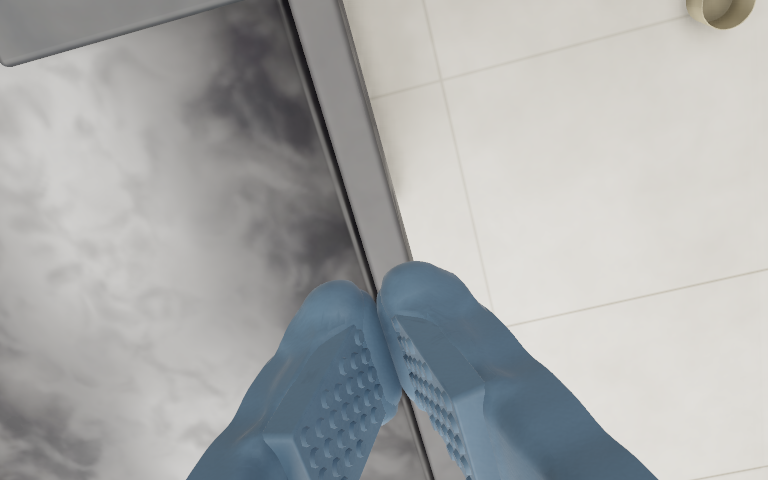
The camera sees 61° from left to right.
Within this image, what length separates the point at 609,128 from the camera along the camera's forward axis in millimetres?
1345

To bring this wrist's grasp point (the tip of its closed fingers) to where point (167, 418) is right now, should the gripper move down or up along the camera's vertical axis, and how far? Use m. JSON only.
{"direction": "down", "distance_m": 0.090}

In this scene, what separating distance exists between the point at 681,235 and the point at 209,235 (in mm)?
1329

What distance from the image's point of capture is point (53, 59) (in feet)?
1.013

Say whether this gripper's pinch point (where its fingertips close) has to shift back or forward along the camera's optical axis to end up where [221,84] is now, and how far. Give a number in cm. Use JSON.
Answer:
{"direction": "forward", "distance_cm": 17.9}

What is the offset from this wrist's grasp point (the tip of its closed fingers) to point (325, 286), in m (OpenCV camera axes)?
(-0.012, -0.009, -0.012)

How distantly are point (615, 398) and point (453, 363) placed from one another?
1677 millimetres

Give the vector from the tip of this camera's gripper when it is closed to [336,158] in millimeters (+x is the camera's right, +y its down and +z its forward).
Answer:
(-23, -55, 166)

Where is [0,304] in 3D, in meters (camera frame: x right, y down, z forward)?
(-0.213, 0.036, 0.365)

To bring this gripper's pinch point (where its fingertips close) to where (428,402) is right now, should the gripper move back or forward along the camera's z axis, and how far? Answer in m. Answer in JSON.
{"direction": "back", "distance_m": 0.020}

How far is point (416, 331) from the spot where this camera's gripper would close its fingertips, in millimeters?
25

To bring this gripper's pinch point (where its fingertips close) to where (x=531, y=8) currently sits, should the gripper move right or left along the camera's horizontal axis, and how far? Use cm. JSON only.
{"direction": "right", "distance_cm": 27.9}

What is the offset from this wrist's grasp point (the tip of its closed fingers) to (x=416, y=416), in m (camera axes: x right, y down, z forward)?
(0.017, 0.079, 0.226)

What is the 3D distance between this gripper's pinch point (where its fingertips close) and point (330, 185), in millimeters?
208

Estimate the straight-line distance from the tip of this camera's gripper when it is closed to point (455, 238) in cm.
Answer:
132.4

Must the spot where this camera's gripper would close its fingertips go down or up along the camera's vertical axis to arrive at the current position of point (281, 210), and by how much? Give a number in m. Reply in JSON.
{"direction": "up", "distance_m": 0.033}

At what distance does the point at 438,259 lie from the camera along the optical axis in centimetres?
147.0

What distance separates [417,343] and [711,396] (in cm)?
176.4

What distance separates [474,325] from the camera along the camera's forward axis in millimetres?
109

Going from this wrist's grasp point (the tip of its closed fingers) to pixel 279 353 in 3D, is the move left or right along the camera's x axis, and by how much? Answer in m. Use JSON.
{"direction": "left", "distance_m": 0.020}
